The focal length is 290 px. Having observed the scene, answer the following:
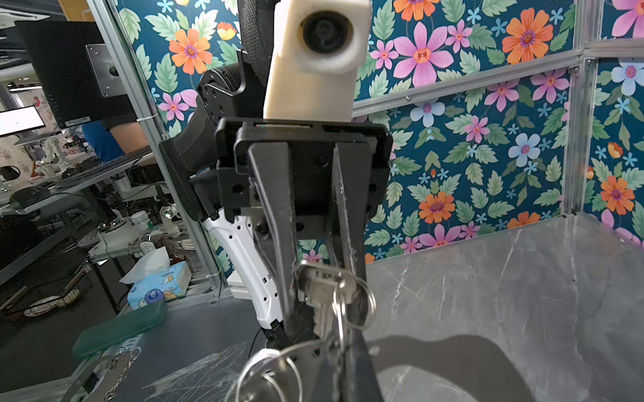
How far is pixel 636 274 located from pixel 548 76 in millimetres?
450

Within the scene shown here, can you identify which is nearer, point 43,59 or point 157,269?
point 43,59

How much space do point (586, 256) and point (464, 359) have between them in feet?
1.254

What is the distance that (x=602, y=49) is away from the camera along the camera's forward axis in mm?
579

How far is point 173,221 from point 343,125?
0.911 m

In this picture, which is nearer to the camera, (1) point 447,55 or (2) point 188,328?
(1) point 447,55

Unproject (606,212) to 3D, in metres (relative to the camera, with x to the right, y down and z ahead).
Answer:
(0.722, 0.027, 0.697)

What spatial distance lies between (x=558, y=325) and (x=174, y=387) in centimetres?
73.7

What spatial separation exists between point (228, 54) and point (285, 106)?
58.4 centimetres

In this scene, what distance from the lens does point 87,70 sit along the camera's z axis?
70.5cm

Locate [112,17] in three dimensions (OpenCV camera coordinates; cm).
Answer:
(-42.0, -34.9, 59.9)

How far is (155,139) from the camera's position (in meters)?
0.693

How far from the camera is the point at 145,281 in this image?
879mm

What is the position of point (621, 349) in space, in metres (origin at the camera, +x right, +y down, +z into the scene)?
(0.484, 0.226, 0.459)

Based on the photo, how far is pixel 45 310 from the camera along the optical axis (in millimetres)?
2524

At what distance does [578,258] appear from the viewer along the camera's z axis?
24.71 inches

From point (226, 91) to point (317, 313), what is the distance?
0.202 metres

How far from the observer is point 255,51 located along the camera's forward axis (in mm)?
208

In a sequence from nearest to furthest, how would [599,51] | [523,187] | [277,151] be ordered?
1. [277,151]
2. [599,51]
3. [523,187]

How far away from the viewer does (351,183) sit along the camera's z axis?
142 millimetres

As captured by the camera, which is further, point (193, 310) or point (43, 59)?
point (193, 310)

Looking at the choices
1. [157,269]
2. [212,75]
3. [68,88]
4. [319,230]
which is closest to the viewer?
[319,230]

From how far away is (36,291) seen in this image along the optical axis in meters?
2.753
